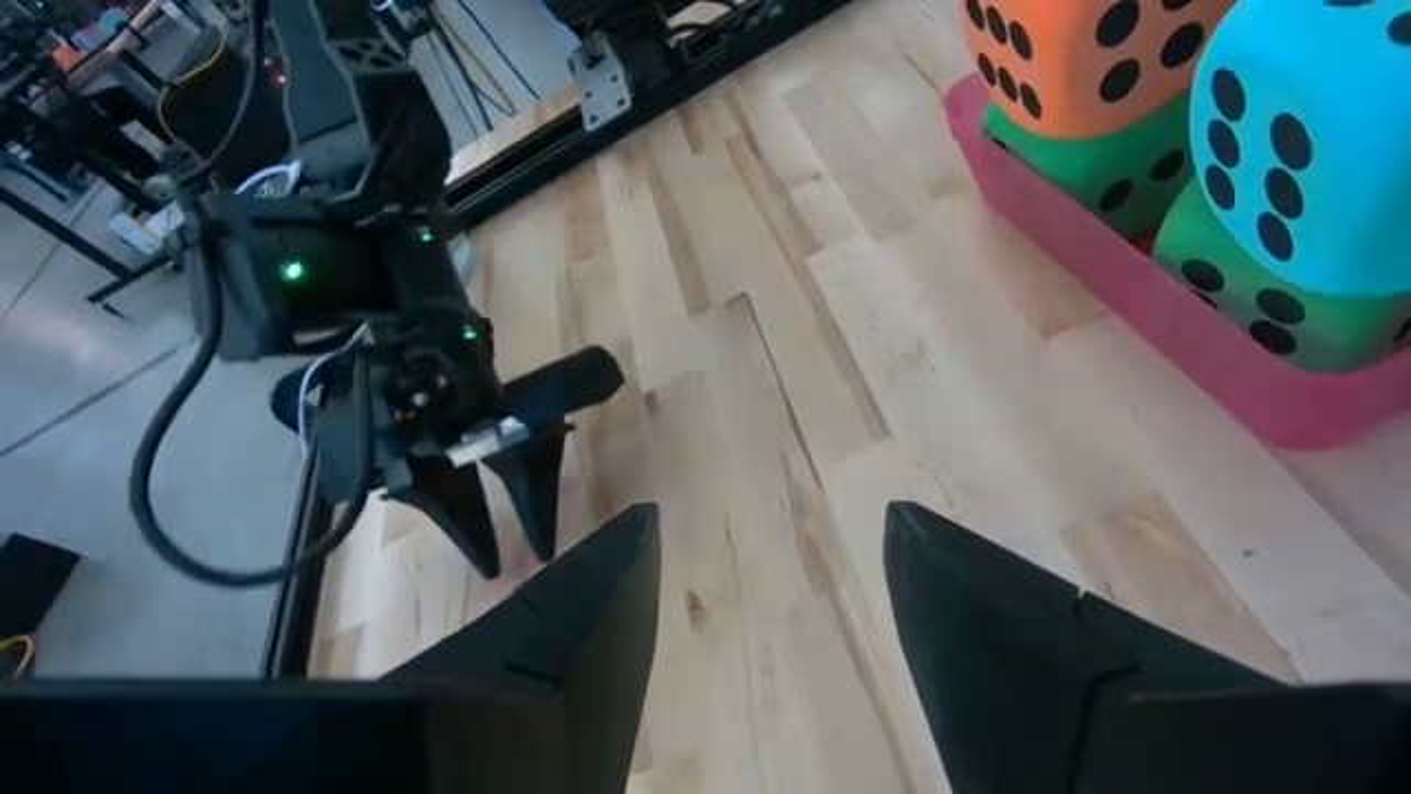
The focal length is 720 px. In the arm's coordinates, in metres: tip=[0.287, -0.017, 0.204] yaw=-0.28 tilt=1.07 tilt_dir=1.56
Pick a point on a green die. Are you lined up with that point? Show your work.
Green die: at (1326, 331)
Going straight down, the gripper lands at: (1000, 779)
Offset right in the image ≈ 0.150 m
Offset up in the image ≈ 0.122 m
Image right, in the arm's axes = (cos(yaw), sin(yaw)) = (cos(-0.28), sin(-0.28)) = (0.961, -0.276)
Image up, in the arm's axes = (-sin(yaw), cos(yaw)) = (0.276, 0.961)
Move = offset right × image right + offset up × image up = 0.150 × (0.961, -0.276) + 0.122 × (0.276, 0.961) = (0.178, 0.076) m
New position = tip + move = (0.287, -0.017) + (0.178, 0.076) = (0.465, 0.059) m
Distance to move = √(0.178² + 0.076²) = 0.194 m
Lined up (within 0.02 m)? 0.194 ≥ 0.02, so no
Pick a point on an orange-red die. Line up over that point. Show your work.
Orange-red die: at (1085, 62)
Going straight down, the gripper lands at: (1000, 779)
Offset right in the image ≈ 0.106 m
Offset up in the image ≈ 0.223 m
Image right, in the arm's axes = (cos(yaw), sin(yaw)) = (cos(-0.28), sin(-0.28)) = (0.961, -0.276)
Image up, in the arm's axes = (-sin(yaw), cos(yaw)) = (0.276, 0.961)
Move = offset right × image right + offset up × image up = 0.106 × (0.961, -0.276) + 0.223 × (0.276, 0.961) = (0.163, 0.185) m
New position = tip + move = (0.287, -0.017) + (0.163, 0.185) = (0.450, 0.168) m
Distance to move = √(0.163² + 0.185²) = 0.247 m
Lined up already (within 0.02 m)? 0.247 ≥ 0.02, so no
